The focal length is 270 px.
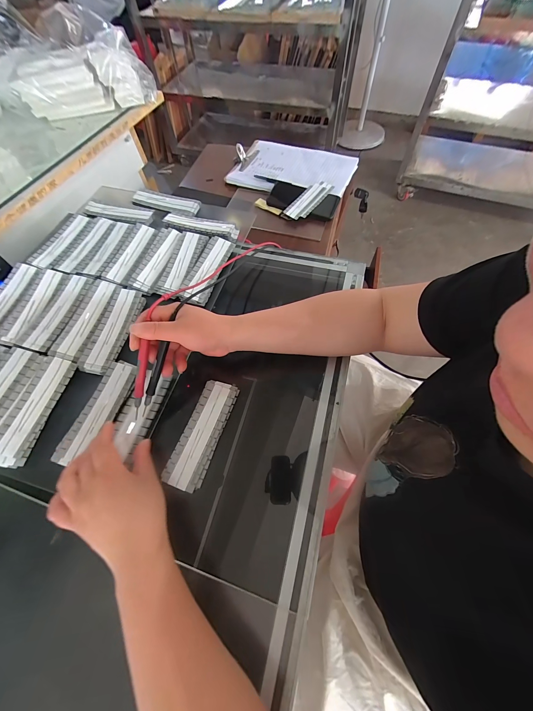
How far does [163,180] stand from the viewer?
82.60 inches

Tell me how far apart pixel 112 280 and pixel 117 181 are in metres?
0.523

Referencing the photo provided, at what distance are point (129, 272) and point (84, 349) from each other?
149 millimetres

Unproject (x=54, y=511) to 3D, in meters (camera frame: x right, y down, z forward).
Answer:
(-0.199, 0.147, 0.252)

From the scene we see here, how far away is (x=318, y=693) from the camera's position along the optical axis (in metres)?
0.344

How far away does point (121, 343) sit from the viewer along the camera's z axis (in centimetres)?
38.1

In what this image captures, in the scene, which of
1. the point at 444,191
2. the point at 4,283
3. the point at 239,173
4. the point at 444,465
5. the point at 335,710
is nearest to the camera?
the point at 444,465

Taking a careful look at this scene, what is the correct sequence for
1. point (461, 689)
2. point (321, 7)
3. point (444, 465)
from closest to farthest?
point (461, 689)
point (444, 465)
point (321, 7)

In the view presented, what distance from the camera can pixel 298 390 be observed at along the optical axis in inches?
47.24

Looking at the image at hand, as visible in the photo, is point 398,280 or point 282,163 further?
point 398,280

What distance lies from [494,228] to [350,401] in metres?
1.908

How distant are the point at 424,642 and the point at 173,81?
2.613 meters

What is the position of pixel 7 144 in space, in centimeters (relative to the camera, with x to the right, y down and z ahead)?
(-62.9, -51.5, 65.8)

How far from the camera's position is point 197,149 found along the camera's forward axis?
80.60 inches

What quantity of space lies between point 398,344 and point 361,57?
2646 mm

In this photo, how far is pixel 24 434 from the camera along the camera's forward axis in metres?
0.326

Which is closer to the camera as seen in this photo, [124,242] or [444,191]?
[124,242]

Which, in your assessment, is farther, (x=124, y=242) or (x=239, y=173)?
(x=239, y=173)

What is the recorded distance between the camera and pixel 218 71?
200.3cm

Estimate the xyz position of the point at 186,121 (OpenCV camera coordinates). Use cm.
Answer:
(-59.6, -175.6, 201.0)

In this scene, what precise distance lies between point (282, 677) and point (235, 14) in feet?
7.313

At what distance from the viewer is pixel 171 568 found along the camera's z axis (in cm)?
23.1

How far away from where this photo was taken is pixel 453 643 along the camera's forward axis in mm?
153
